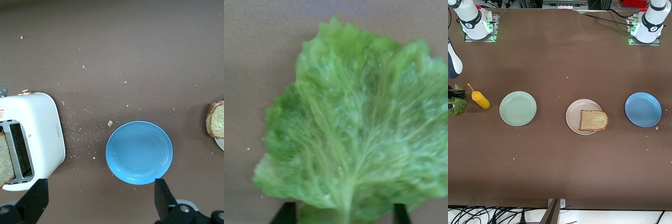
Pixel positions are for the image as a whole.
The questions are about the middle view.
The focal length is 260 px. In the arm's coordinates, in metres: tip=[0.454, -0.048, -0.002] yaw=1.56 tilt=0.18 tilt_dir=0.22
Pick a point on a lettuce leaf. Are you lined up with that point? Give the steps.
Lettuce leaf: pixel (369, 144)
Going straight down, the gripper lands at: (346, 216)
Gap right in the picture ~ 0.013 m
Gap up in the picture ~ 0.058 m
Picture right, in the arm's axes = (cos(yaw), sin(yaw)) = (cos(1.56), sin(1.56)) = (0.011, 1.000)
Picture up, in the arm's axes = (-sin(yaw), cos(yaw)) = (-1.000, 0.011)
Move = gap right * picture right + gap up * picture up = 0.013 * (0.011, 1.000) + 0.058 * (-1.000, 0.011) = (-0.058, 0.014) m
New position = tip + move = (0.454, -0.048) + (-0.058, 0.014) = (0.396, -0.034) m
Length of the move = sqrt((-0.058)**2 + 0.014**2) = 0.060 m
Lined up (within 0.02 m)? 0.060 >= 0.02, so no
